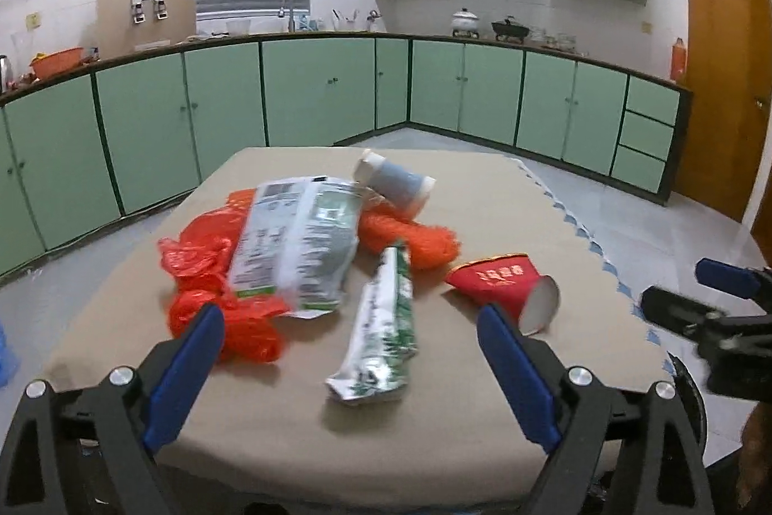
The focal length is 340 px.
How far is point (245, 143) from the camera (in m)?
1.76
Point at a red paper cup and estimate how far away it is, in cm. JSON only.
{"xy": [509, 292], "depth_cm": 24.2}
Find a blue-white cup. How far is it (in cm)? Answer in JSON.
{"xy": [397, 183], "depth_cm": 32.3}
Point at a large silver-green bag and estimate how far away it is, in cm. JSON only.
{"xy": [294, 247], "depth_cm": 27.5}
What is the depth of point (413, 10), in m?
2.82
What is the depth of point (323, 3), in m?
2.36
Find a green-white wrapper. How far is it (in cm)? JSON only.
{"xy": [383, 331], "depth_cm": 21.1}
